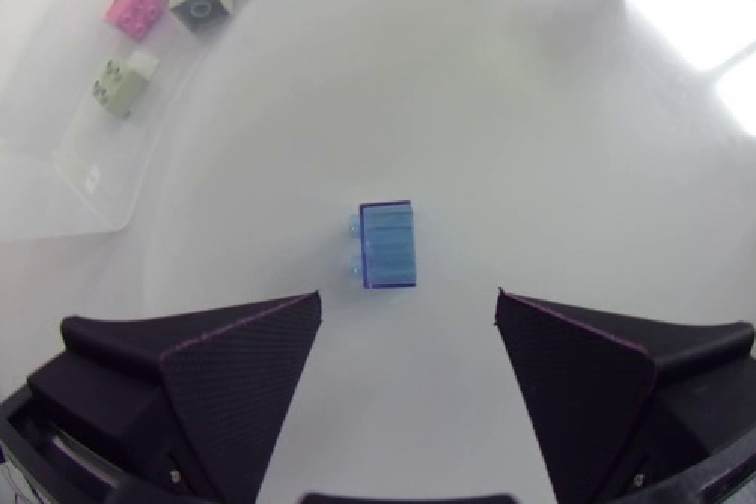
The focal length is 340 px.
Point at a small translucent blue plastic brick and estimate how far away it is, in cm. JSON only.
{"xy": [383, 223], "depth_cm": 12.7}
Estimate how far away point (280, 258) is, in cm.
15.5
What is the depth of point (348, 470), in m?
0.142
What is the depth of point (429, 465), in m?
0.142
